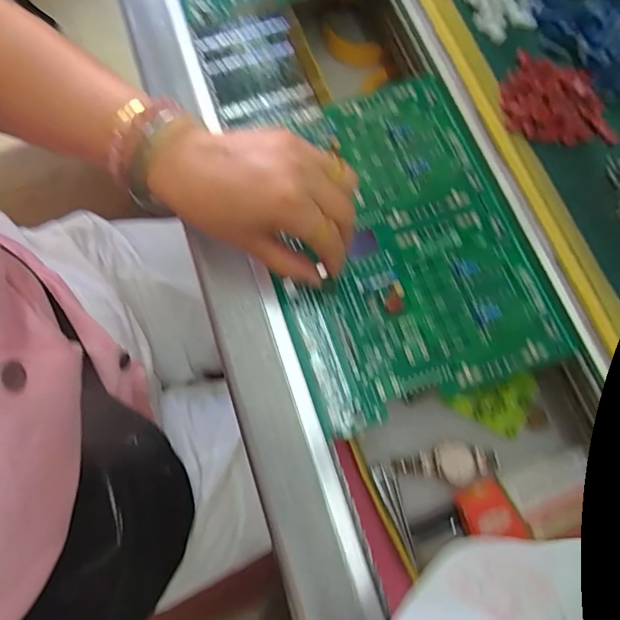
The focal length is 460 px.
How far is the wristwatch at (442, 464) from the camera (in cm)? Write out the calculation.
Endpoints: (386, 465), (498, 468)
Actual size ~ 8.6 cm
Apparent size = sqrt((498 - 386)**2 + (468 - 465)**2) = 112 px
Depth = focal length * actual size / apparent size = 460 * 8.6 / 112 = 35.3 cm
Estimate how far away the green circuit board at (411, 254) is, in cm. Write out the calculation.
Endpoints: (355, 98), (461, 392)
Actual size ~ 22.3 cm
Apparent size = sqrt((461 - 355)**2 + (392 - 98)**2) = 313 px
Depth = focal length * actual size / apparent size = 460 * 22.3 / 313 = 32.8 cm
